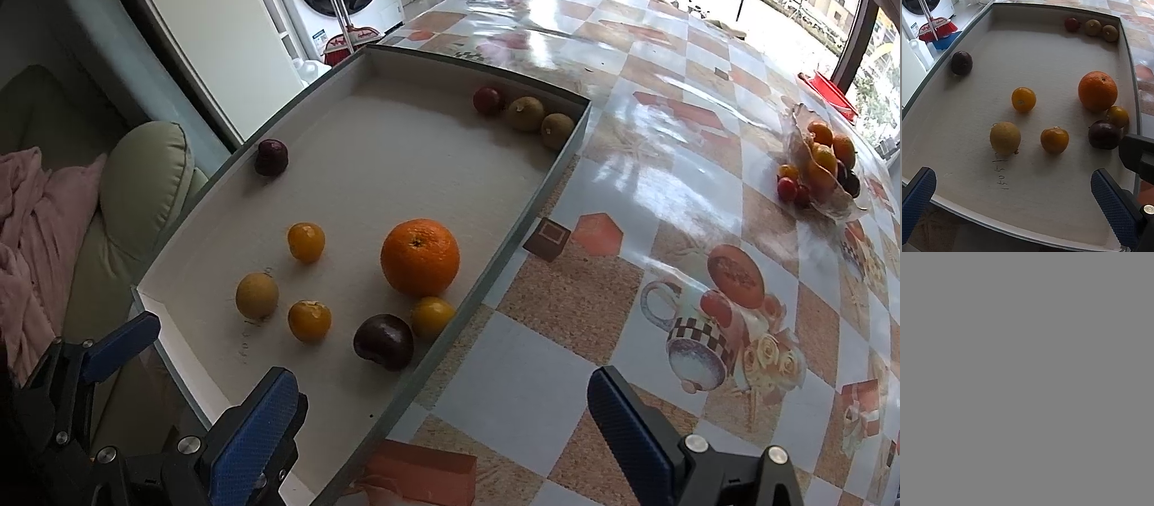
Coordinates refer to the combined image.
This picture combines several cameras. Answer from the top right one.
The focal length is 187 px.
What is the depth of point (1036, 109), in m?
0.183
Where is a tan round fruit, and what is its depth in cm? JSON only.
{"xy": [1005, 137], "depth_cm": 14.3}
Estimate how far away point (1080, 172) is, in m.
0.143
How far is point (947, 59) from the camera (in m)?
0.208
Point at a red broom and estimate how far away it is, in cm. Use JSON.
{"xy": [938, 27], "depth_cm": 109.3}
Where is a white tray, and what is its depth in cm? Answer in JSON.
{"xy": [1041, 199], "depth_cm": 13.5}
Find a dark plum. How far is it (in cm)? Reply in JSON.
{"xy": [1105, 134], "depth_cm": 13.7}
